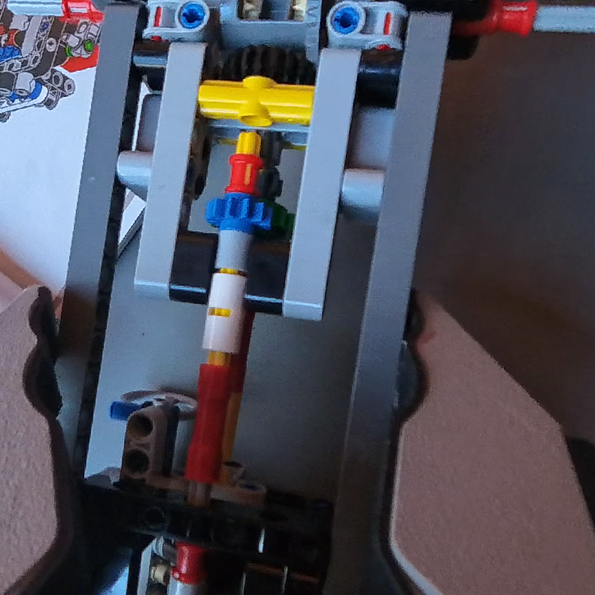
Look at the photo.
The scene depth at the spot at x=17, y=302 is 11.6 centimetres.
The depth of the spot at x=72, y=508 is 7.3 centimetres.
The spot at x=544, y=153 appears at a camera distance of 18.4 centimetres.
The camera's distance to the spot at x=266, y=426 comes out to 17.1 centimetres.
